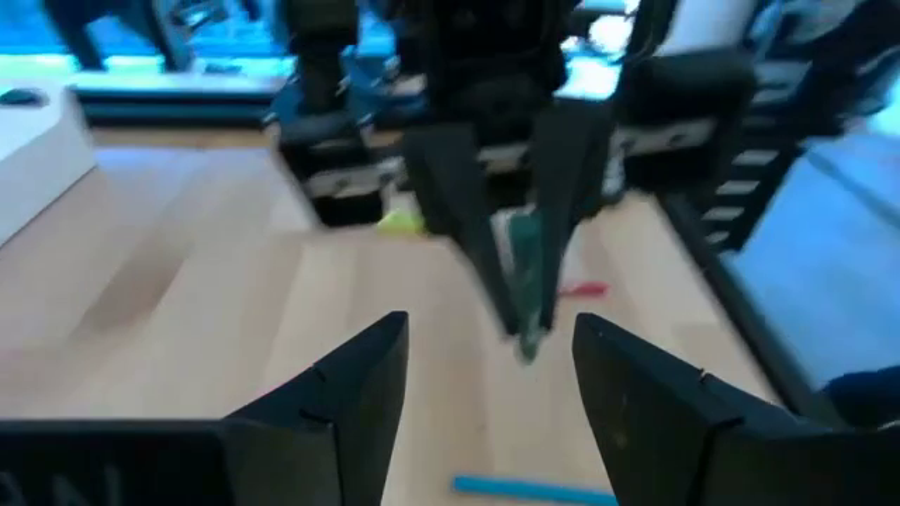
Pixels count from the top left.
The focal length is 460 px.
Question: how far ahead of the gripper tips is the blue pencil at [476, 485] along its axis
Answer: Looks like 8.8 cm.

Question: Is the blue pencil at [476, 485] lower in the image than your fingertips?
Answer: Yes.

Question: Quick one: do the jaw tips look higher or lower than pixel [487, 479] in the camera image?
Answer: The jaw tips are higher in the camera image.

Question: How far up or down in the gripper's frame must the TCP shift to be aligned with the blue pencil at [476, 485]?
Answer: Go 14.0 cm down.

